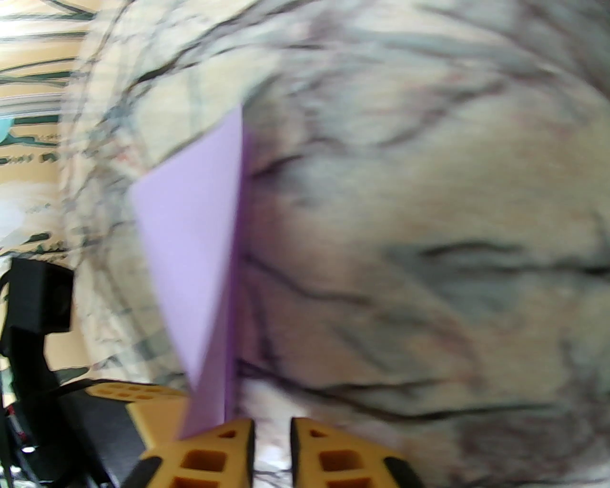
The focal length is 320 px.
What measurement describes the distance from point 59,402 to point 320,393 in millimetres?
136

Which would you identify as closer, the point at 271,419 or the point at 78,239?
the point at 271,419

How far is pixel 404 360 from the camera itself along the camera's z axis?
68 millimetres

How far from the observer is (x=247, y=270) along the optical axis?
0.11m

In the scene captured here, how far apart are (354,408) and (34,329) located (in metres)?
0.16

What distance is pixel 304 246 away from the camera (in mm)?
86

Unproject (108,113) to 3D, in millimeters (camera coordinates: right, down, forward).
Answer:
(-129, -103, 204)

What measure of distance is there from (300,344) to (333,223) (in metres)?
0.04

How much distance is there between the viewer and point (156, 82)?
0.455ft

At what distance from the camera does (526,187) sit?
0.143 ft

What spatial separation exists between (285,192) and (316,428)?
0.217ft

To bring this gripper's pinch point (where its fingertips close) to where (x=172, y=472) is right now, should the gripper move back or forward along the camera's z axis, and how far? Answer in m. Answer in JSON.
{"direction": "back", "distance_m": 0.036}

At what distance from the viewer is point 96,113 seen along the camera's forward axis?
9.21 inches

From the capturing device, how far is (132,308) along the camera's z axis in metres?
0.21

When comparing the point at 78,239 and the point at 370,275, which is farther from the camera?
the point at 78,239

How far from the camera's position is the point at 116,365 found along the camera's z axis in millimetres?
307

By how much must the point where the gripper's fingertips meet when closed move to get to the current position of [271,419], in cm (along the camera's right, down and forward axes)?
(-0.4, 1.8, 2.1)

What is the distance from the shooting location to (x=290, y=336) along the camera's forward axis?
96mm

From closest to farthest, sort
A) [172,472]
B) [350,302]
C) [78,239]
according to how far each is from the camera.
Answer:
[172,472]
[350,302]
[78,239]

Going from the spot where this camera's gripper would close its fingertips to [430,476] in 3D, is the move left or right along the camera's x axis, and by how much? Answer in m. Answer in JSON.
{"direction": "right", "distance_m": 0.041}

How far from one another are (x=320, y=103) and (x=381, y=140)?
0.02m

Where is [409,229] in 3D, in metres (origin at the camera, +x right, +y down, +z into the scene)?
(0.028, -0.004, 0.064)

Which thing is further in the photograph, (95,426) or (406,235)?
(95,426)

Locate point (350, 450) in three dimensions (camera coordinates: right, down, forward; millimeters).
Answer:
(19, 51, 66)

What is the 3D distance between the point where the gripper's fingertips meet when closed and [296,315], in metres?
0.03

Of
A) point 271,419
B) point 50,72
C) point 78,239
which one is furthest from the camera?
point 50,72
